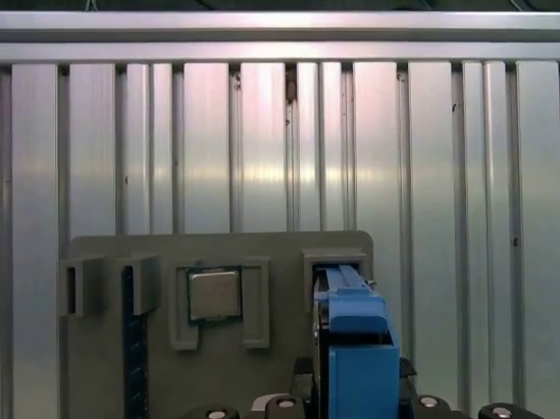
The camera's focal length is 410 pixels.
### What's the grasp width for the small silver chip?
3.1cm

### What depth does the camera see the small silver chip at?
26.5cm

